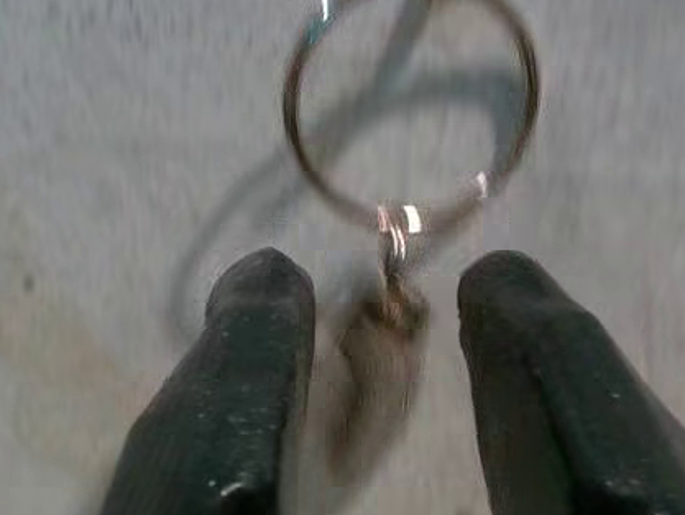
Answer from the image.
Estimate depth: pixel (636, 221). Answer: 113 mm
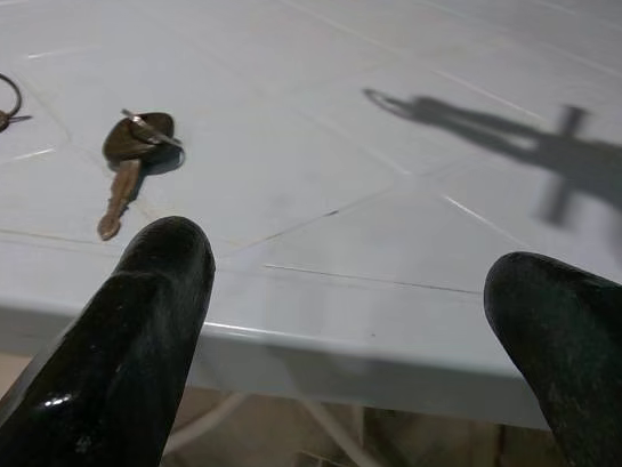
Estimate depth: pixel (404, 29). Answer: 379 mm
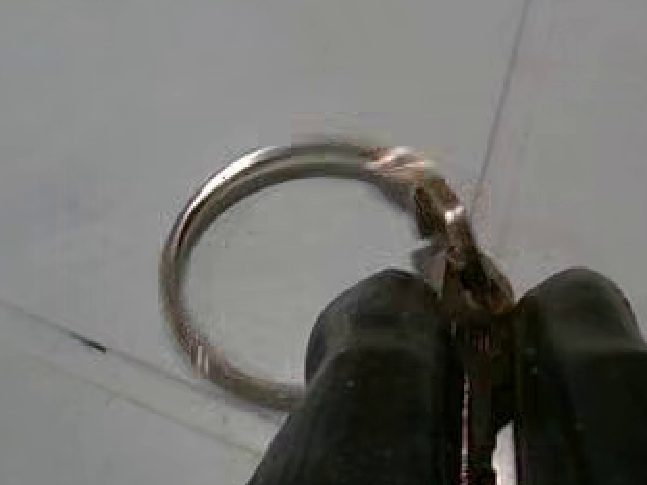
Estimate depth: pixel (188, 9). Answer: 156 mm
